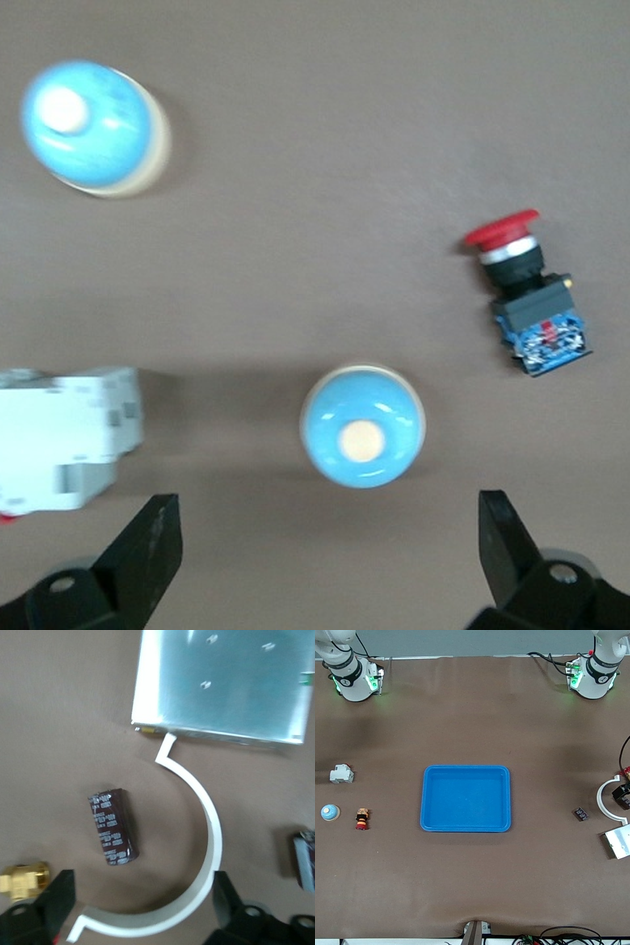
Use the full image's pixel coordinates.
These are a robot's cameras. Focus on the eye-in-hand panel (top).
How big a vertical shift, in the gripper's own frame, aims the gripper at the red push button near (531,295)?
Answer: 6.0 centimeters up
What's the approach-axis offset to the white breaker near (45,438) from the fingertips?
Answer: 8.1 centimeters
Looking at the image, how far left or right of the fingertips is the white breaker near (45,438)?
Answer: 14.2 centimeters left
The red push button near (531,295): how far in front of the fingers, along the direction the hand points?
Answer: 8.5 centimeters
how far is the red push button near (531,295) off the gripper centerline, left or right?
Answer: 9.2 centimeters right
